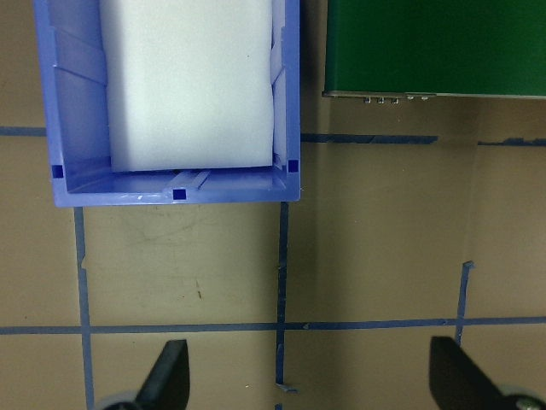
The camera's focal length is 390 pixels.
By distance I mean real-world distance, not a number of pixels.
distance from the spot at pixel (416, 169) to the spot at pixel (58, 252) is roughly 44.6 cm
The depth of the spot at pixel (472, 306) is 52.9 cm.
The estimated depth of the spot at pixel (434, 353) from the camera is 13.5 cm.
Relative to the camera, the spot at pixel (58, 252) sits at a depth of 47.3 cm.
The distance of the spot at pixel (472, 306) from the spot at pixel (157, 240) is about 42.0 cm.
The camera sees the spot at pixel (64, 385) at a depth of 50.7 cm.
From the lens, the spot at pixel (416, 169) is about 48.7 cm away.
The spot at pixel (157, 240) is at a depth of 47.9 cm.
